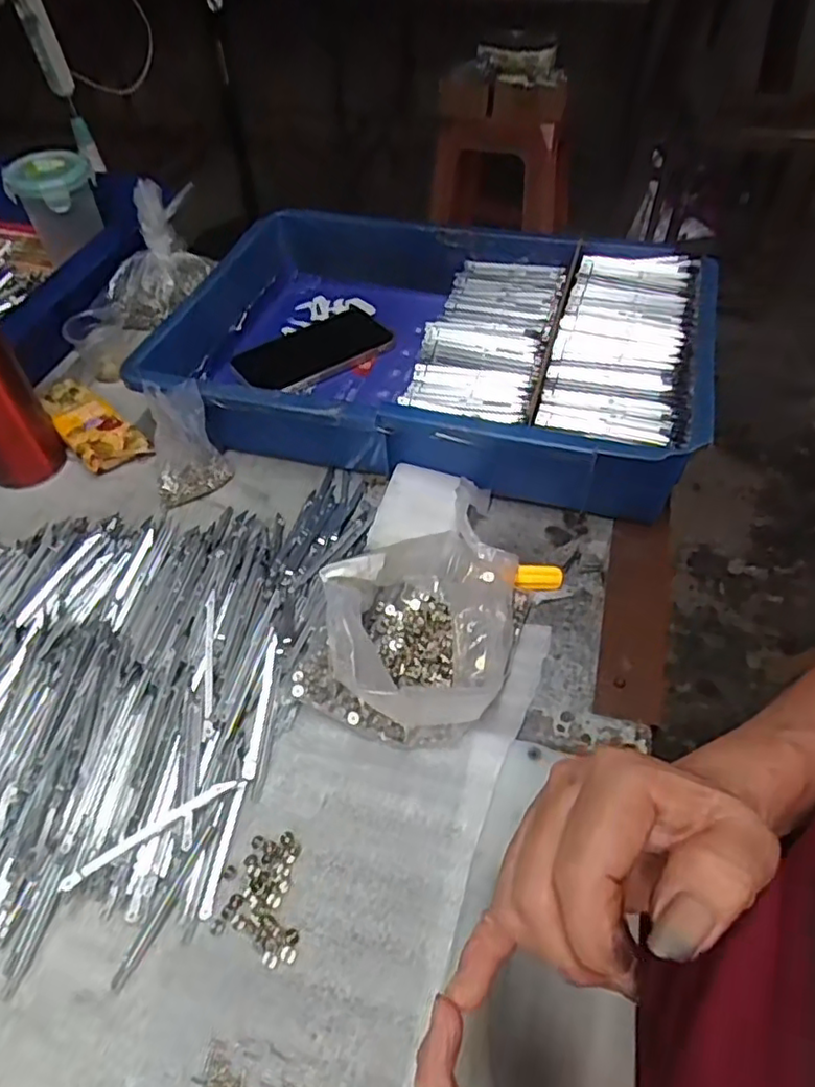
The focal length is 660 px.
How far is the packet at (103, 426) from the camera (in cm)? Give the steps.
Edge pixels: (48, 388), (128, 463)
Actual size ≈ 9.4 cm
Size in pixels = sqrt((128 - 48)^2 + (463 - 388)^2) = 110 px
Depth = focal length * actual size / size in pixels = 660 * 9.4 / 110 = 56.4 cm
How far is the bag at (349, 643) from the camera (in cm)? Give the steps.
Edge pixels: (451, 476), (386, 741)
Actual size ≈ 16.2 cm
Size in pixels = sqrt((451 - 386)^2 + (741 - 476)^2) = 273 px
Depth = focal length * actual size / size in pixels = 660 * 16.2 / 273 = 39.2 cm
